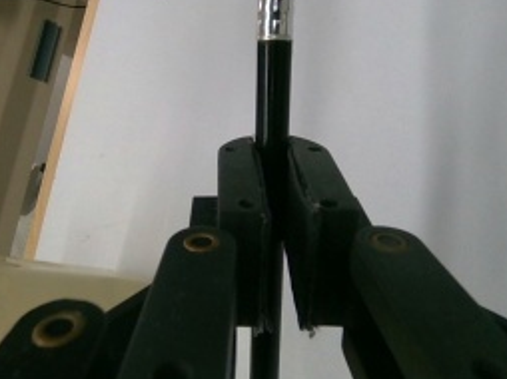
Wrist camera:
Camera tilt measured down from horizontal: 44 deg
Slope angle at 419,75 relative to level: 0 deg
